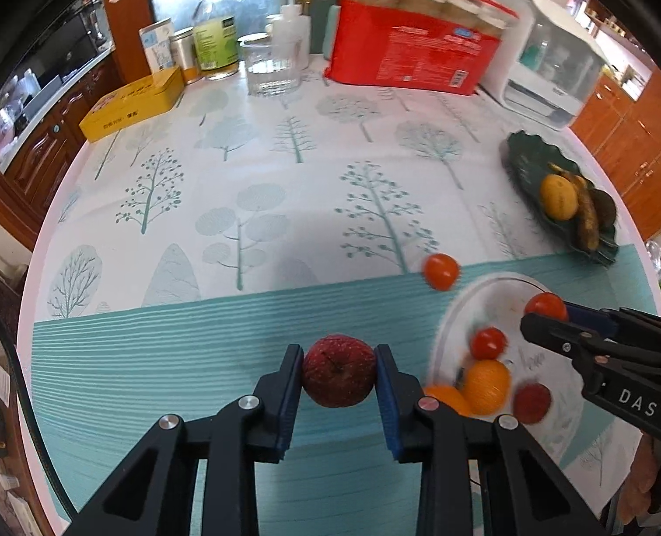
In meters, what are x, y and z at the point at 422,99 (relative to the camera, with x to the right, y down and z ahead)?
(0.143, -0.269, 0.345)

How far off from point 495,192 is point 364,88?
245mm

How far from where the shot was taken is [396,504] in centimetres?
12.8

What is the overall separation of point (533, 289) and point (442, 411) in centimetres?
22.0

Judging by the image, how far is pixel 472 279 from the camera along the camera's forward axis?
0.209m

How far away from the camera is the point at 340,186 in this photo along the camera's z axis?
242 mm

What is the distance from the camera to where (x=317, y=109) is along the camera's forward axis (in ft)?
0.995

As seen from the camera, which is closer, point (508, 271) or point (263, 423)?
point (263, 423)

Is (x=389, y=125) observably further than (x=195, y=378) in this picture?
Yes

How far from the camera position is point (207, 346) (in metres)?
0.171

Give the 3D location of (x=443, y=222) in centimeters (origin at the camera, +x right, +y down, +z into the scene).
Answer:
(10.5, -4.4, 23.3)

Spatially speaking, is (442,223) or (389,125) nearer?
(442,223)

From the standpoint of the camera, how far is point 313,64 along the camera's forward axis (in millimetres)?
383

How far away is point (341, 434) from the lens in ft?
0.496

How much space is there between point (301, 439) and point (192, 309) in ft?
0.400

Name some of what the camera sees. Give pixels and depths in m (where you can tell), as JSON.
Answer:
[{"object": "yellow box", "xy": [132, 103]}, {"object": "small dark red apple", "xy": [339, 369], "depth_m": 0.097}, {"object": "smaller tomato", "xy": [489, 343], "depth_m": 0.162}]

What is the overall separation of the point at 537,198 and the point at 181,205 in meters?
0.385

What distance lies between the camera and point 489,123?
34.1 centimetres
